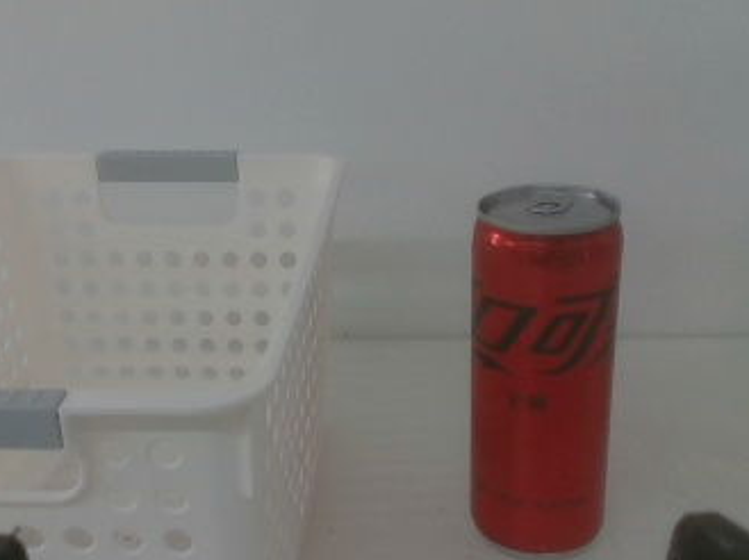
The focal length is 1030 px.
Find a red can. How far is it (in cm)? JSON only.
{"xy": [549, 231], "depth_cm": 35.9}
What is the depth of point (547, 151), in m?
0.599
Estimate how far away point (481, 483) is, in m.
0.428
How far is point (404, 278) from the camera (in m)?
0.640
